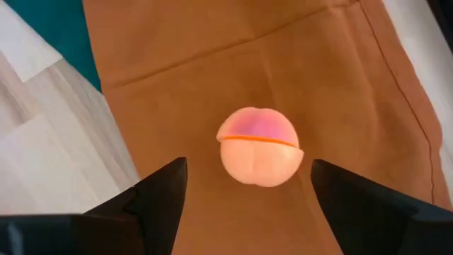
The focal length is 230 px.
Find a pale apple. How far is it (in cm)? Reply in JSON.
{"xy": [259, 145], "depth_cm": 13.4}
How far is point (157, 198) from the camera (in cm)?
7.0
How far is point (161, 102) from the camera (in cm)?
17.4
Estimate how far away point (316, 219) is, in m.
0.178
